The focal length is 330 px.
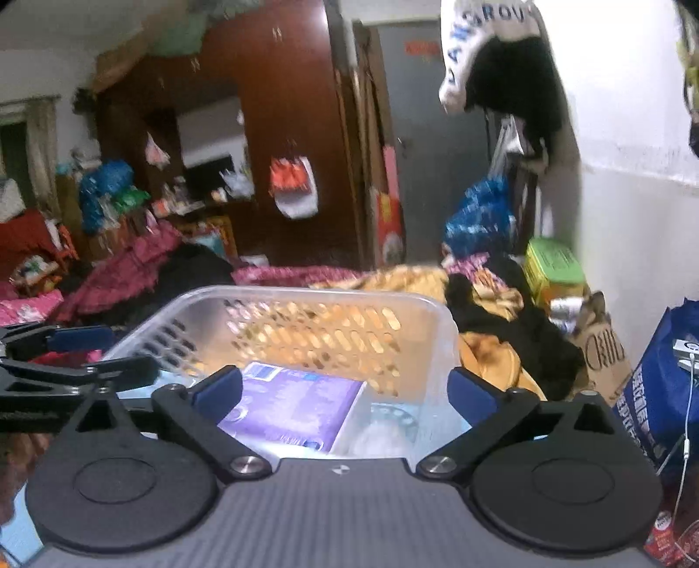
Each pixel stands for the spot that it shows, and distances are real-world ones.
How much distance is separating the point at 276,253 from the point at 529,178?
6.391 ft

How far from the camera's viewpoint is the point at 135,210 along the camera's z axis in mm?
2469

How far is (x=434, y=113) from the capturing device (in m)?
2.15

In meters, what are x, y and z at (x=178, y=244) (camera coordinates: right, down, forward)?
(-0.744, -0.221, 1.312)

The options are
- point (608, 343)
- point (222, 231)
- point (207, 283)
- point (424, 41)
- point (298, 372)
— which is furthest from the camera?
point (222, 231)

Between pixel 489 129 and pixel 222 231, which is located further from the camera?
pixel 222 231

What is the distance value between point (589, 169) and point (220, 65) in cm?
256.9

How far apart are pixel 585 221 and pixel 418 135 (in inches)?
68.37

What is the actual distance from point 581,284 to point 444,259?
75.2cm

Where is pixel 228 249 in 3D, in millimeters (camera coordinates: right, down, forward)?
(-977, -365, 2582)

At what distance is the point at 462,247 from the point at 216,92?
92.31 inches

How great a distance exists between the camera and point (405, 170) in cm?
239.4

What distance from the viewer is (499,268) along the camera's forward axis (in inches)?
41.21

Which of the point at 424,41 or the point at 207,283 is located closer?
the point at 207,283

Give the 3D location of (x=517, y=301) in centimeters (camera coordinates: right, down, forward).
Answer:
(53.9, 2.4, 92.4)

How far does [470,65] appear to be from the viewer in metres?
0.79

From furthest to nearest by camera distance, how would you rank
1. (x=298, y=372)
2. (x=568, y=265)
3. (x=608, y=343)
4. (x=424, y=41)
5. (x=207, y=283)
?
(x=424, y=41) → (x=207, y=283) → (x=568, y=265) → (x=608, y=343) → (x=298, y=372)

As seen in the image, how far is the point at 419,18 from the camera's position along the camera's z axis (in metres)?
1.93

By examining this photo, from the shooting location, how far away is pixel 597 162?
2.263 feet

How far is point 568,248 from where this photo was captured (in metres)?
0.96

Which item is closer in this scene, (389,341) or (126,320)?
(389,341)

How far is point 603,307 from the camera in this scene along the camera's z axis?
2.364 feet

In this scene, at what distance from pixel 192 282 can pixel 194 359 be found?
100.9 centimetres
